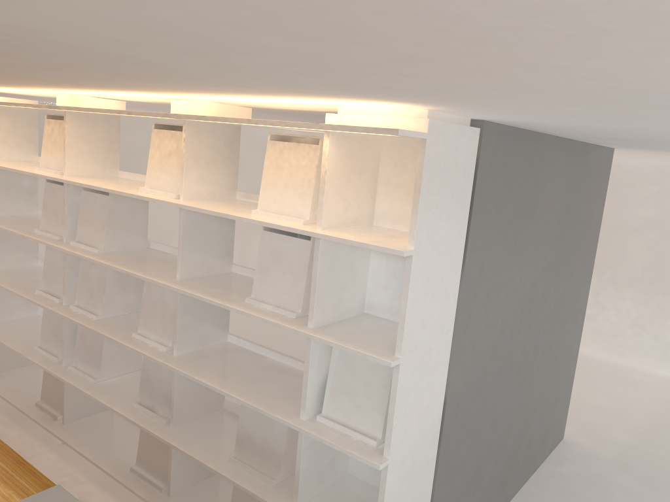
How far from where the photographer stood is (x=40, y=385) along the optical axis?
3.50 m

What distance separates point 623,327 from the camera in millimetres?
5187

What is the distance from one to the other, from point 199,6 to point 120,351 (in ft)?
8.78

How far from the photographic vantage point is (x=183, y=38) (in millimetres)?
766

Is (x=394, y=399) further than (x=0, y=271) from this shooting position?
No

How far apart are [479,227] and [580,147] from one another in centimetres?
113

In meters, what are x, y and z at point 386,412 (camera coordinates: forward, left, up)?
(1.86, -0.16, -0.52)

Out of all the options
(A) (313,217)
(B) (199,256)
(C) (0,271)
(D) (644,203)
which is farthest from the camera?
(D) (644,203)

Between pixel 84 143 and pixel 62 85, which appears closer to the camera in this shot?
pixel 62 85

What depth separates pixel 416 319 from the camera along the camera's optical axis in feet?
5.75

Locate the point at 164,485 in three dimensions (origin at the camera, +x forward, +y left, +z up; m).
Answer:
(2.62, 0.77, -1.06)

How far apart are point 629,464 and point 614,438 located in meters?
0.32

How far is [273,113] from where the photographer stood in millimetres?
2852

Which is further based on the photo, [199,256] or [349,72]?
[199,256]

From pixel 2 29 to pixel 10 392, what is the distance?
3125 millimetres

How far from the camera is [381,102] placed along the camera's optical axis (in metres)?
1.53

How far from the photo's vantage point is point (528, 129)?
7.22 feet

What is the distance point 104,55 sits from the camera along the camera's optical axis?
41.2 inches

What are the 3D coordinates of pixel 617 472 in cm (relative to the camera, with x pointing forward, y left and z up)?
(334, -163, -127)

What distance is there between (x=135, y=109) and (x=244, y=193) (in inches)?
95.1

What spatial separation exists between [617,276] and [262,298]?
413cm

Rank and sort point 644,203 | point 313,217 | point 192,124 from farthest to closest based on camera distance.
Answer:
point 644,203, point 192,124, point 313,217

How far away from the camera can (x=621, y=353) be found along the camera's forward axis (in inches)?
205
